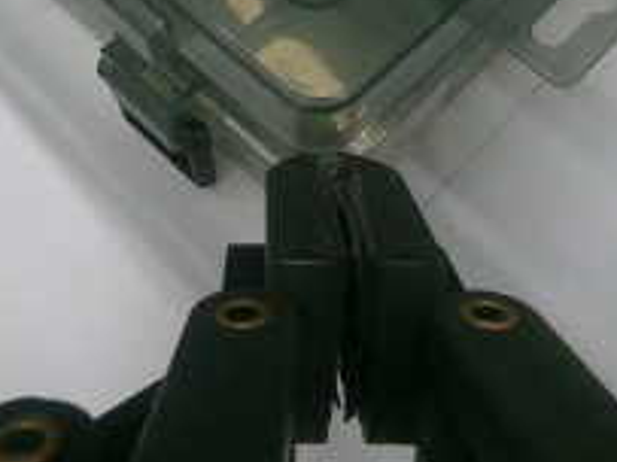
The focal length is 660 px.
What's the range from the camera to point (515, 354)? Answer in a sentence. Seen from the camera, point (515, 354) lies at a depth of 6.4 centimetres.
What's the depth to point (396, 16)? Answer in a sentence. From the lens, point (396, 16) is about 15.9 centimetres away.
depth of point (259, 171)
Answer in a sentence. From the look of it, point (259, 171) is 13.5 centimetres from the camera.
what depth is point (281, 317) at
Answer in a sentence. From the lens, point (281, 317) is about 6.8 centimetres away.
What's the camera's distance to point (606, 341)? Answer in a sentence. Seen from the camera, point (606, 341) lies at a depth of 13.6 centimetres.
